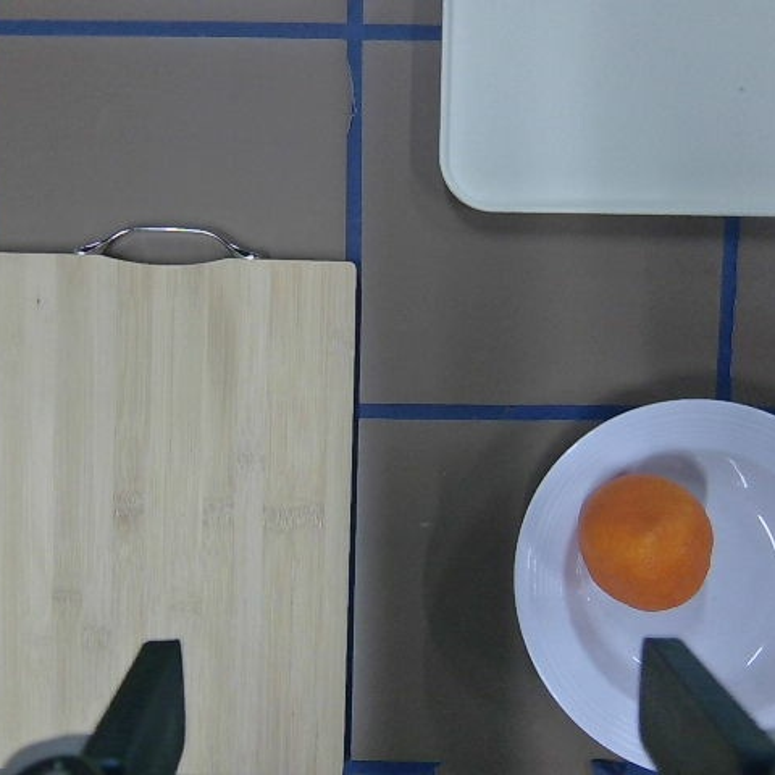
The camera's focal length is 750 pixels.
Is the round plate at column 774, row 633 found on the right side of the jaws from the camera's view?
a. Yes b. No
a
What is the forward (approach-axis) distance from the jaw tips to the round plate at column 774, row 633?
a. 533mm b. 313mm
b
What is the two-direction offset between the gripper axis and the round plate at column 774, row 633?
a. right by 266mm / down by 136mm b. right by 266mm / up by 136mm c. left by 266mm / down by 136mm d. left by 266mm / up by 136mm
a
